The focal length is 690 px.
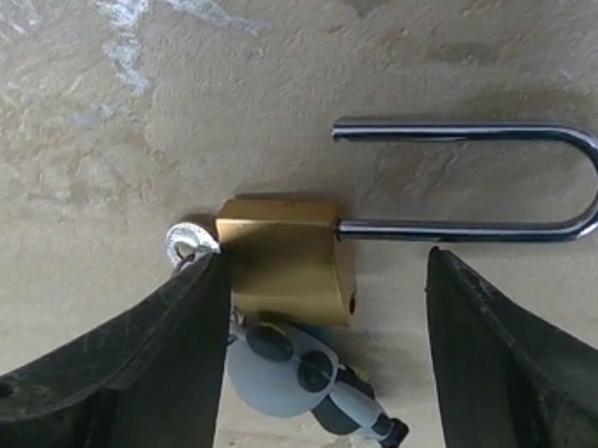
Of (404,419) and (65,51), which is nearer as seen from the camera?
(65,51)

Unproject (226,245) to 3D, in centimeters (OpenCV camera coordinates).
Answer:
(-1.6, 0.5, 15.1)

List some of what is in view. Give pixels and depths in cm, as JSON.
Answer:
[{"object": "grey-headed key", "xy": [294, 374], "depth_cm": 15.8}, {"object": "small brass padlock", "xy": [282, 256], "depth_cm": 14.8}]

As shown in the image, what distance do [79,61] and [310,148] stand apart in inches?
1.90

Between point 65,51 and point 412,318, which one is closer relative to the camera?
point 65,51

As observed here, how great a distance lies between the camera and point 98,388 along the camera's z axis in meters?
0.08

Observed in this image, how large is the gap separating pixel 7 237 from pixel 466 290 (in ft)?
0.38

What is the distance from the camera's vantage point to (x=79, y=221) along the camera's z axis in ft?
0.54

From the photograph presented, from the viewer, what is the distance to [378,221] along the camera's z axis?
0.487ft

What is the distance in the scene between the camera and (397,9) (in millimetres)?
115

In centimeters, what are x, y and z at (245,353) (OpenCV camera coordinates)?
(-1.2, 2.9, 16.0)

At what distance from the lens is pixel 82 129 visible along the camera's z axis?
0.475ft

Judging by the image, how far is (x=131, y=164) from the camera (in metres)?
0.15

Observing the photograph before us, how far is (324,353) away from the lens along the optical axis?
0.16 meters

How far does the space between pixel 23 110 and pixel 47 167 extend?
0.01 m

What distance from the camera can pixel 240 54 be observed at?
0.414 ft

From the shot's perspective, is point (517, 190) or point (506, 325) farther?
point (517, 190)

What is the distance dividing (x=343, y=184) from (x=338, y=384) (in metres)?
0.05
